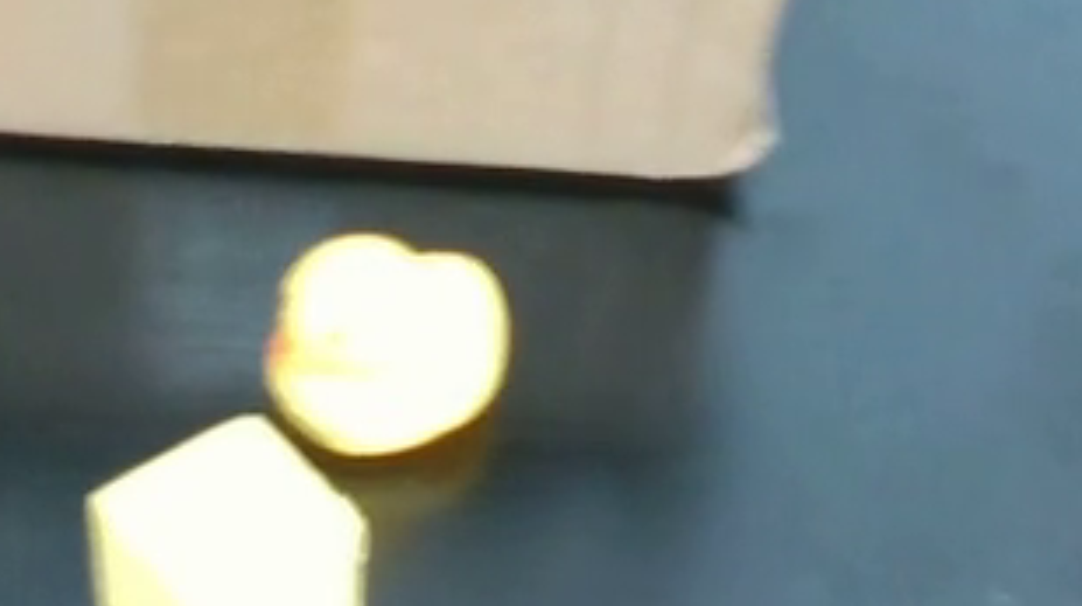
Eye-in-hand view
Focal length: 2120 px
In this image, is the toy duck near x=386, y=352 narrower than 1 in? nope
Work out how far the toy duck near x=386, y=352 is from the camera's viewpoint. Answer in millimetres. 439 mm
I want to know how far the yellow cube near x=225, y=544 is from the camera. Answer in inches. 15 in
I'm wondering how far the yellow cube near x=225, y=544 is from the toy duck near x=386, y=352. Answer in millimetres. 68 mm
